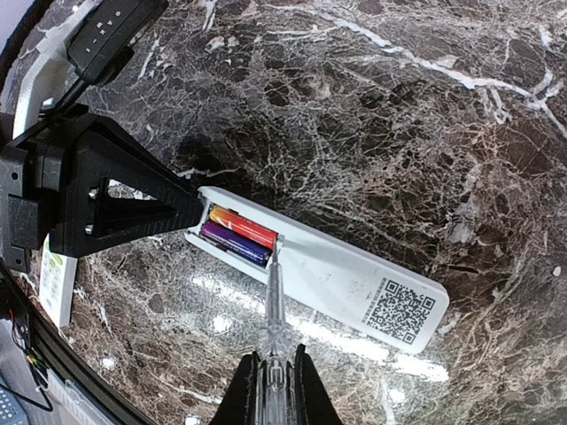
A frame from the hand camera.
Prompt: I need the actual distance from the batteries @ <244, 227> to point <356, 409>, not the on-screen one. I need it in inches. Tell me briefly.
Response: Straight line: 5.2 inches.

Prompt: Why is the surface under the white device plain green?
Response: It isn't; it's dark brown marble-patterned.

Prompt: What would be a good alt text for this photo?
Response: A robot gripper works at the open battery compartment of a white remote on a marbled surface.

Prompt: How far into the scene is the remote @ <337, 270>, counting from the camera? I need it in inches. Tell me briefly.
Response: Around 5.6 inches.

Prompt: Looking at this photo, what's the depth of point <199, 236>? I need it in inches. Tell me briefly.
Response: Point <199, 236> sits about 6.9 inches away.

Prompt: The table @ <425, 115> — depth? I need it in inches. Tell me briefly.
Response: 5.7 inches from the camera.

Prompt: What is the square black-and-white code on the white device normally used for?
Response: It is scanned with a phone or reader to open a link or get information.

